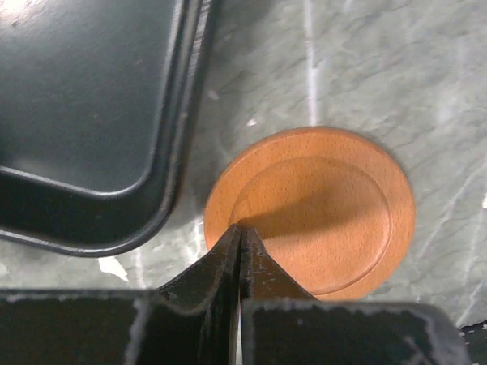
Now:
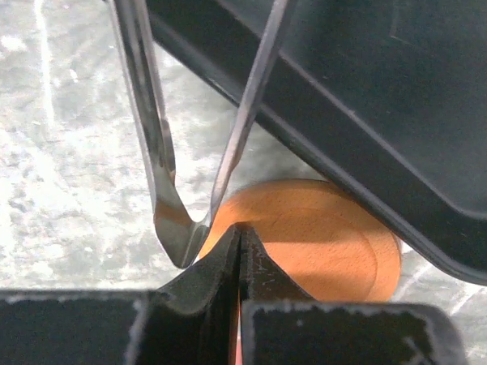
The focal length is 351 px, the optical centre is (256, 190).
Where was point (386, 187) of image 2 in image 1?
out of view
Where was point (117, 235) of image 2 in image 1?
out of view
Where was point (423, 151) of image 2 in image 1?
[34, 162]
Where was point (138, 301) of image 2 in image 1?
on the gripper
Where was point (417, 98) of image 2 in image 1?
out of view
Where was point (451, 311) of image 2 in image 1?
hidden
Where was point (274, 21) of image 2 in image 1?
out of view
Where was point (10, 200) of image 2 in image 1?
out of view
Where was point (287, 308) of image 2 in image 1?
on the gripper
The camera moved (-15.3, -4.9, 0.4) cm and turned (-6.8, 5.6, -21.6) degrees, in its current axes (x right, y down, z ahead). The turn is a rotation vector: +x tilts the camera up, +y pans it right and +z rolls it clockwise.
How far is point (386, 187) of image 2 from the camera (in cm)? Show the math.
Match in image 1: out of view, so can't triangulate
Depth ≈ 11.8 cm
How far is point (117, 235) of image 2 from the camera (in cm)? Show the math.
Match in image 1: out of view, so can't triangulate
Depth ≈ 17.1 cm
